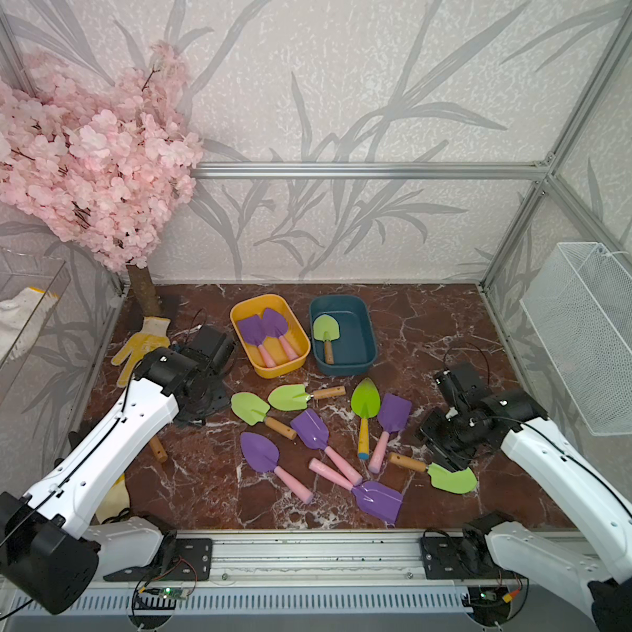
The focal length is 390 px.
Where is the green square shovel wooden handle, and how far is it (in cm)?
(325, 328), 110.8 cm
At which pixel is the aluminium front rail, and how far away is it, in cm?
(382, 561), 76.4 cm
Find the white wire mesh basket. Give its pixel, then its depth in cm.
(629, 375), 62.0 cm
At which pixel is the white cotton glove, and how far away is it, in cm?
(10, 328), 70.4 cm
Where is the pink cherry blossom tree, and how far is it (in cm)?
(105, 160), 67.2 cm
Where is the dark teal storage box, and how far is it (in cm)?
(355, 353), 104.6 cm
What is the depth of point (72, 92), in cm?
80.2
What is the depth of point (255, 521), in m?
0.799
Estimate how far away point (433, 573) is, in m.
0.735
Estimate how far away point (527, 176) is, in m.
0.970
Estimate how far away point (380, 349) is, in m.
1.074
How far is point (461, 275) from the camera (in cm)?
126.4
